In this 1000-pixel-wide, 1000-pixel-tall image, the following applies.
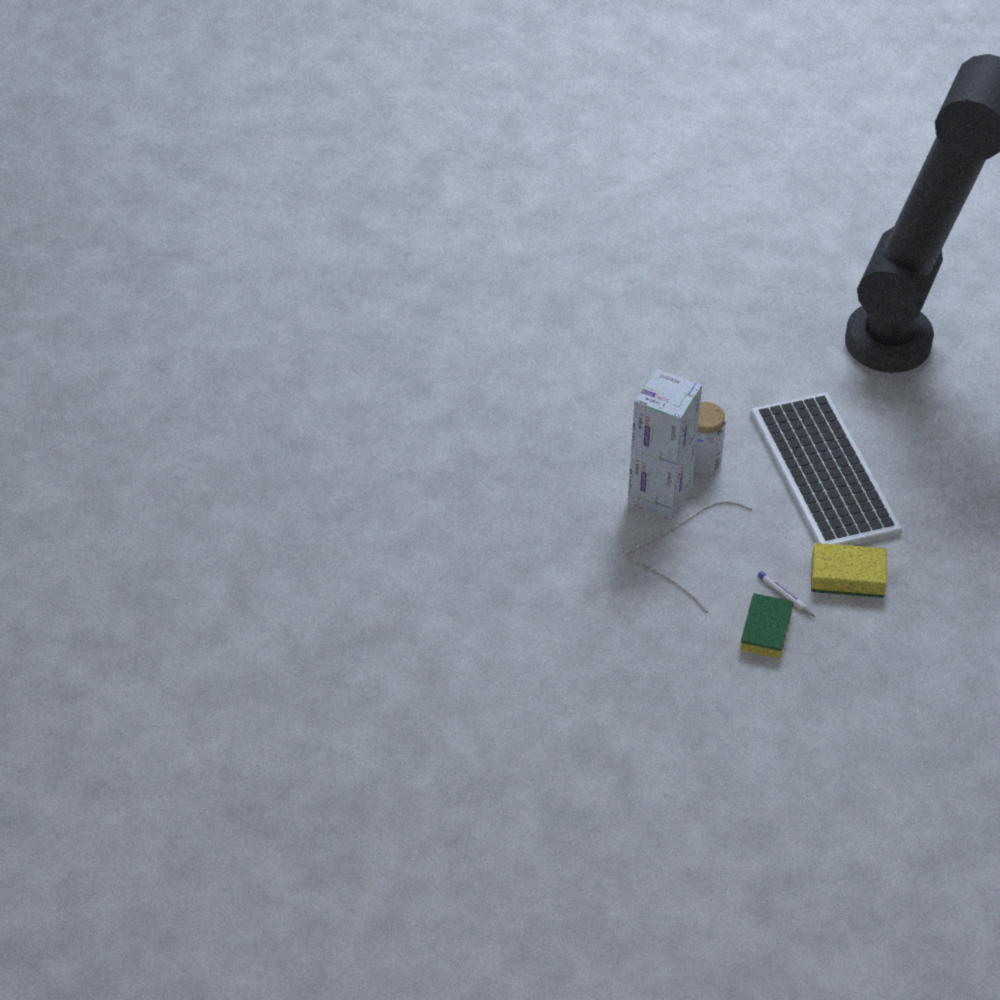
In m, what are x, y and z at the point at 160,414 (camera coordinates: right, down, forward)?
(-0.534, -0.134, 3.703)

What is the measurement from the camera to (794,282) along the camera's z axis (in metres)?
3.914

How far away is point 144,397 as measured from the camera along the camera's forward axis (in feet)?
12.231

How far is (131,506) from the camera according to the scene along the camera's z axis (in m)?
3.574

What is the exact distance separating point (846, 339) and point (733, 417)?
25.0 centimetres

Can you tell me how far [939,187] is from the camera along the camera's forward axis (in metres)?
3.501

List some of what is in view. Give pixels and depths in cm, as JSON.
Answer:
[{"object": "box", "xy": [663, 444], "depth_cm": 344.9}, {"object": "jar", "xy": [709, 438], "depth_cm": 356.0}]

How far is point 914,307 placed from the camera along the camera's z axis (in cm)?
366.2

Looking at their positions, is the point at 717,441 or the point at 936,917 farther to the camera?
the point at 717,441

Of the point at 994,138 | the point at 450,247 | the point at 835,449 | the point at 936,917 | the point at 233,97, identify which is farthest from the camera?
the point at 233,97

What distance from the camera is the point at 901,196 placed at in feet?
13.320

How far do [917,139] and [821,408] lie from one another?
0.718 meters

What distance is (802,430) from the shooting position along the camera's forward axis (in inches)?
144.24

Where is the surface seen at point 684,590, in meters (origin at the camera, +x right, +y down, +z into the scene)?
(0.271, 0.133, 3.465)

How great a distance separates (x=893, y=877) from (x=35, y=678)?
123.0 cm

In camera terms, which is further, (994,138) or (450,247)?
(450,247)

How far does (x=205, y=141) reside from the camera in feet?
13.611

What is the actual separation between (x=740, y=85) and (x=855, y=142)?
249 mm
